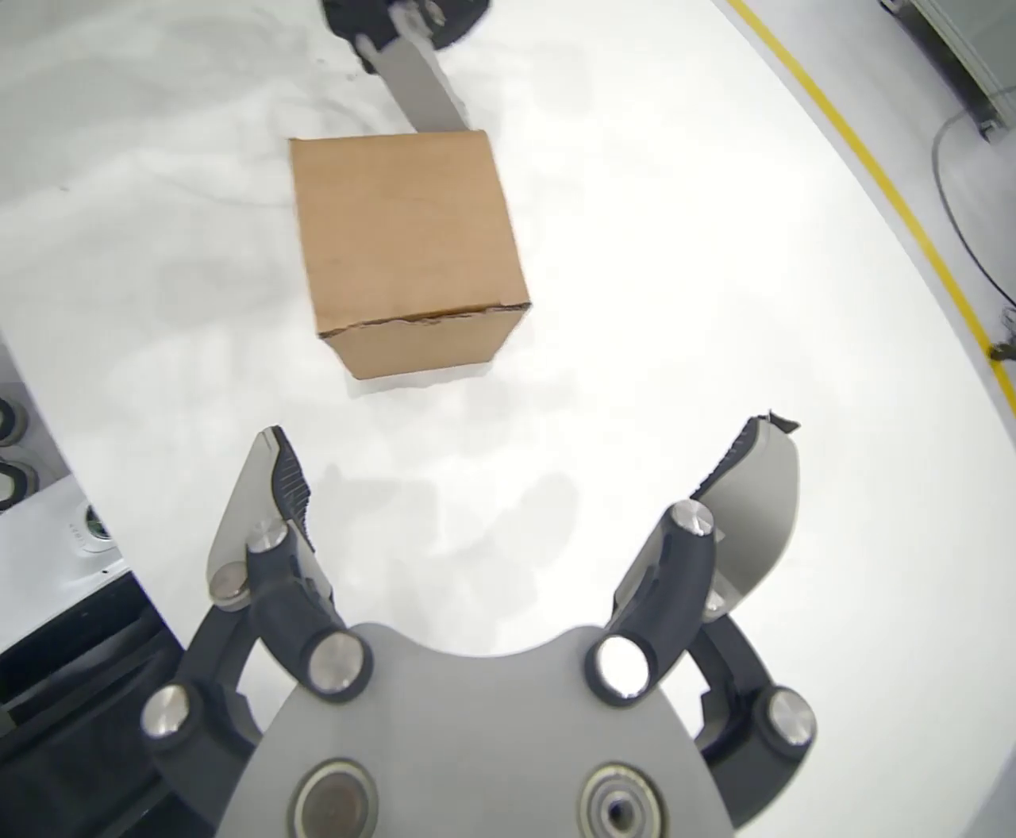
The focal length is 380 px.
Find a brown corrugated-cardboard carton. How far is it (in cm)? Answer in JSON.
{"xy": [410, 257], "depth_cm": 14.2}
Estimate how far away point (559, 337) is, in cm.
24.0
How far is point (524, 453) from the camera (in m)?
0.227
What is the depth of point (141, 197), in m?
0.214
